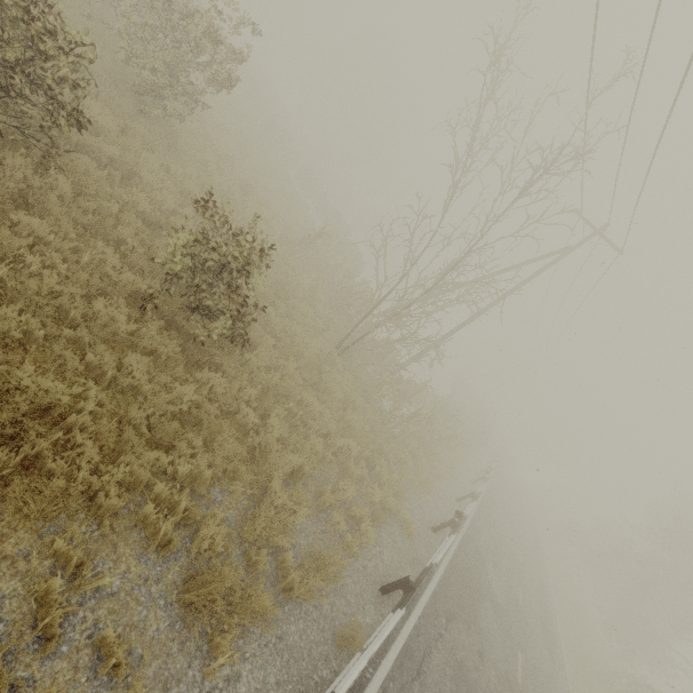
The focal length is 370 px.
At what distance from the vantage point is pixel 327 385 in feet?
36.0

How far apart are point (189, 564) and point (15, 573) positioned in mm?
1681

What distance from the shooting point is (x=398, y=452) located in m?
12.5

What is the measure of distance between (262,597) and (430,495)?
10.1m

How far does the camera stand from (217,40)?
31.2 feet

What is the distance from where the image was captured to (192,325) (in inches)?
265

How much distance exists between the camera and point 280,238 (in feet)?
55.9

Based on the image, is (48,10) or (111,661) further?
(48,10)

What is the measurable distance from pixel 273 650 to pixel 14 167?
26.3 ft

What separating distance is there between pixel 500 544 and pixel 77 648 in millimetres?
18916

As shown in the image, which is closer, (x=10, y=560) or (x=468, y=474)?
(x=10, y=560)

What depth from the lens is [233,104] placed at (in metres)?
22.9

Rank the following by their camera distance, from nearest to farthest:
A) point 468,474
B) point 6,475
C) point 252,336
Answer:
point 6,475 < point 252,336 < point 468,474

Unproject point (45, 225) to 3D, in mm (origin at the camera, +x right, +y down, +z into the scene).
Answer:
(-4481, -1790, 5447)

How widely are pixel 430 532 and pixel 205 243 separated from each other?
36.0 ft

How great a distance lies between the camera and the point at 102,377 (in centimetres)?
524

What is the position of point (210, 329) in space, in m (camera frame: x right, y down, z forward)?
(-2.51, -0.30, 6.78)

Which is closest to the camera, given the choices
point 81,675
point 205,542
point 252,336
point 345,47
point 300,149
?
point 81,675

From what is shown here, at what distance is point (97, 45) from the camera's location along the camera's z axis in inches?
419

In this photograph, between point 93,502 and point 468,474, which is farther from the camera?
point 468,474

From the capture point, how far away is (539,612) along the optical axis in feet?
55.4

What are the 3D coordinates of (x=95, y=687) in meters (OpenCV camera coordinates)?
(-2.29, 3.11, 3.32)
